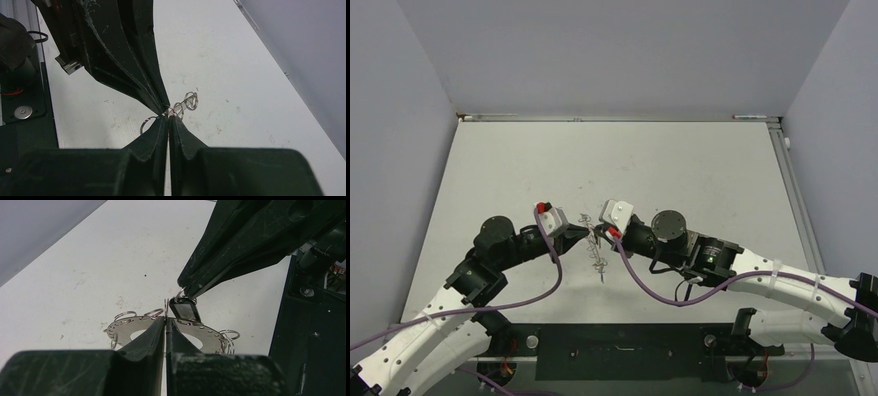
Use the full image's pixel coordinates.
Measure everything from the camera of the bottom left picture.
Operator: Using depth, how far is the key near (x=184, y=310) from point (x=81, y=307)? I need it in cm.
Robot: 38 cm
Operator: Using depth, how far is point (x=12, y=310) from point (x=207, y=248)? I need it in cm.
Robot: 56 cm
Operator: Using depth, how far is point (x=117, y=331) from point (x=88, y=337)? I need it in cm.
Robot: 26 cm
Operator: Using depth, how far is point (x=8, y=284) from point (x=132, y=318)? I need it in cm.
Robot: 56 cm
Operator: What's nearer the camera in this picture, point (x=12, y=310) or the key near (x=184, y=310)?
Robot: the key near (x=184, y=310)
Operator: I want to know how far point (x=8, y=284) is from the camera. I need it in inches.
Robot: 20 in
